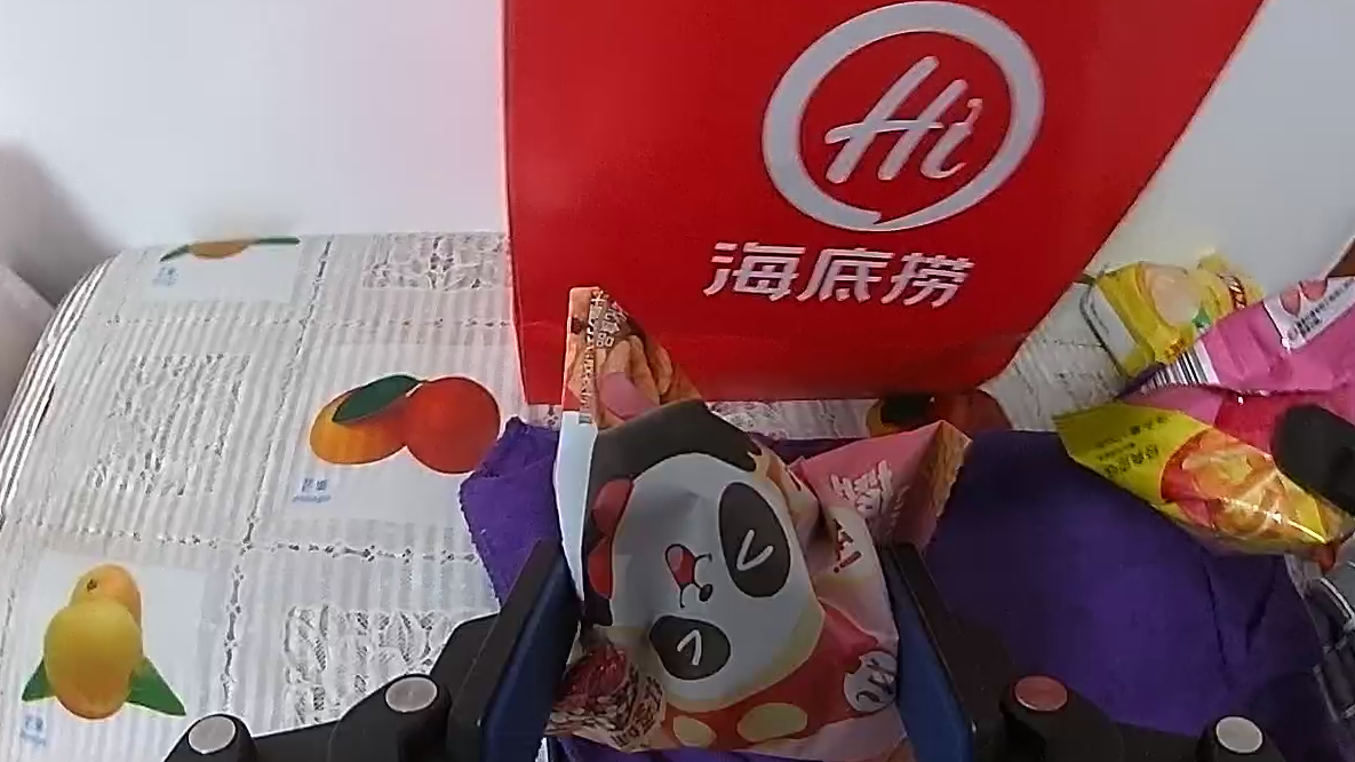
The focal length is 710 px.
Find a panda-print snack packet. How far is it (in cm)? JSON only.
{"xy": [738, 625], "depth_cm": 9.3}
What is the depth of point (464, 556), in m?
0.240
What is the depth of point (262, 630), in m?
0.201
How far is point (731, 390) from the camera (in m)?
0.299
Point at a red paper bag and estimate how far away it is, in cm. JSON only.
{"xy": [871, 0], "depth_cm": 15.3}
